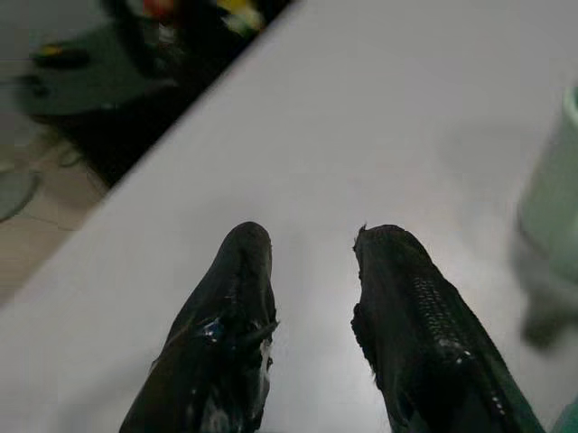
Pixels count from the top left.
Q1. the depth at the spot at pixel (545, 293), in metres? Just the number.
A1. 0.175

Q2. What distance separates the spot at pixel (53, 368) from the camera, in metres? Just the number.
A2. 0.200

Q3. What distance is there between the spot at pixel (88, 250) and the spot at pixel (545, 293), in metres? Just the number.
A3. 0.275

Q4. At what distance from the camera does the spot at pixel (116, 240) appear, in metres? Just the number.
A4. 0.255

